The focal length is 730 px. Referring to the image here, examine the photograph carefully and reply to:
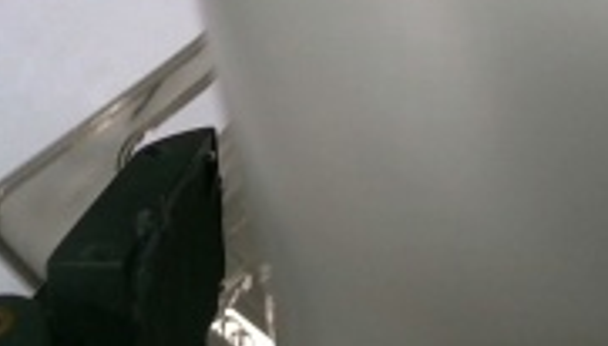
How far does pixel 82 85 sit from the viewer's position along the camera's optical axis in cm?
28.5

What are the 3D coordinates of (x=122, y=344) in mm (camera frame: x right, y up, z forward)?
(-17, -16, 72)

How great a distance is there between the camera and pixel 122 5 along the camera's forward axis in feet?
1.012

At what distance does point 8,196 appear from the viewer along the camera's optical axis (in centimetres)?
17.1

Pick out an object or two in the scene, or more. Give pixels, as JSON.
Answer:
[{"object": "white bottle", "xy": [592, 152]}]

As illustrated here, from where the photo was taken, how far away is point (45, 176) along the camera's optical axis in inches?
6.94

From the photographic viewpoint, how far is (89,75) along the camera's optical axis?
0.288m

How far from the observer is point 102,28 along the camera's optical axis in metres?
0.302

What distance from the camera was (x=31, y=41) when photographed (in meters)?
0.300

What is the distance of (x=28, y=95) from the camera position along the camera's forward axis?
0.285 m
